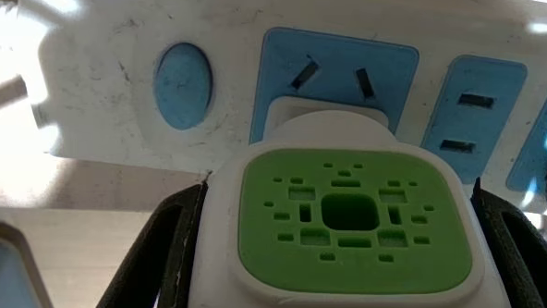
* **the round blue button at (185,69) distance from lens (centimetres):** 14
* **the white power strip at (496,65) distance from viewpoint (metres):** 0.14
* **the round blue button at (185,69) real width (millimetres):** 14
